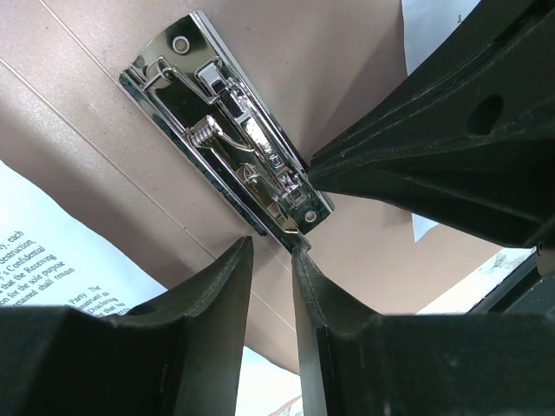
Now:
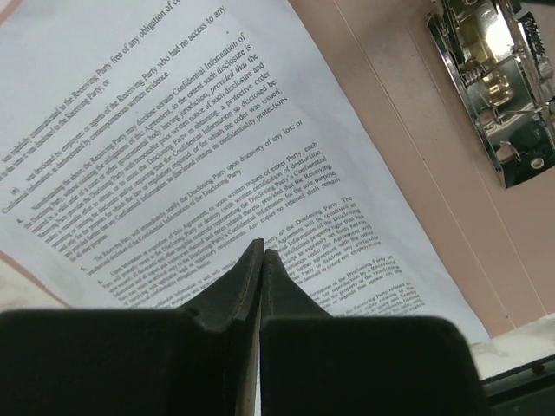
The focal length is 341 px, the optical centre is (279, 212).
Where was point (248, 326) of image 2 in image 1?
on the gripper
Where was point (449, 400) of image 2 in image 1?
on the gripper
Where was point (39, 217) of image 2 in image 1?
out of view
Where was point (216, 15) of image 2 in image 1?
out of view
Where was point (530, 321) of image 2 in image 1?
hidden
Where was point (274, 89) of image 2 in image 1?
out of view
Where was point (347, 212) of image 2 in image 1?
hidden
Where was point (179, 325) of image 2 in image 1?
on the gripper
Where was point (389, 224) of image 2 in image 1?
hidden
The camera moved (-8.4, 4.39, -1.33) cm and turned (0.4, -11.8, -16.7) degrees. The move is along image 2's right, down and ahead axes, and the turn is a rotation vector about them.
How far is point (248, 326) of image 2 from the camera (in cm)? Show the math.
Match in image 1: it moves with the camera, so can't triangulate
Depth ≈ 7.7 cm
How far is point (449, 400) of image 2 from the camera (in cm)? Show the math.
Match in image 1: it moves with the camera, so can't triangulate
Depth ≈ 2.8 cm
